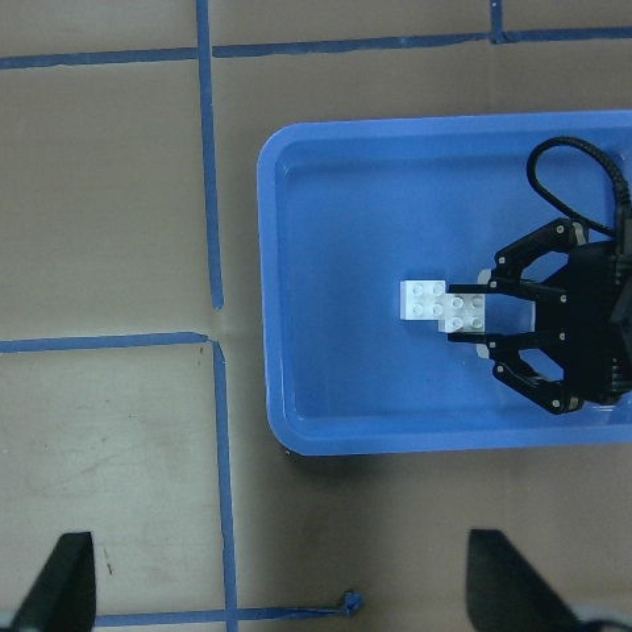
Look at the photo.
| lateral move to align with the tray at [371, 204] | Right 102 mm |
| remaining end effector advance to the tray at [371, 204] | 370 mm |
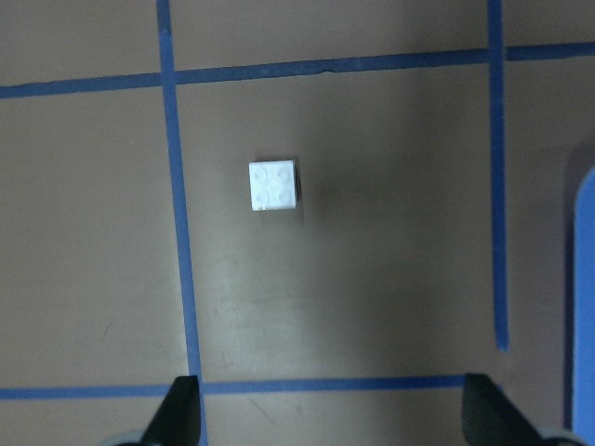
| lateral move to align with the white block at [271, 177] | Left 33 mm |
| remaining end effector advance to the white block at [271, 177] | 167 mm |
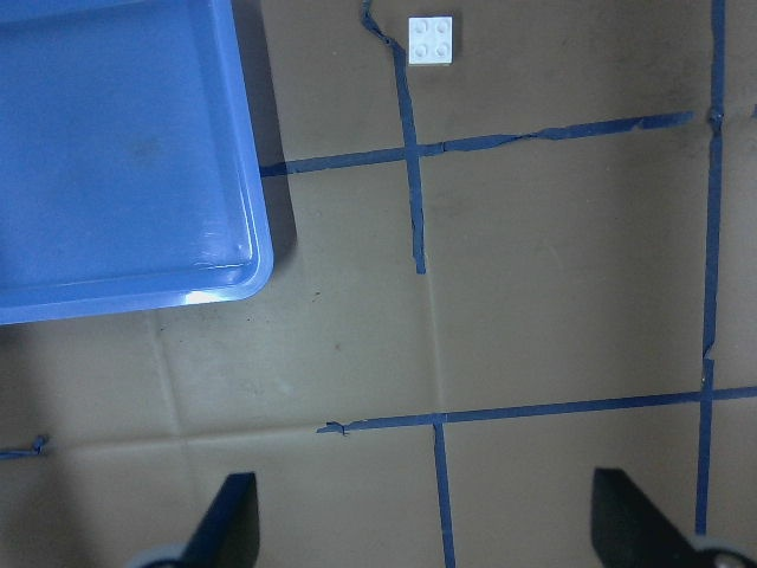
| lateral move to align with the white block at [429, 42] | Right 23 mm |
| remaining end effector advance to the white block at [429, 42] | 265 mm |
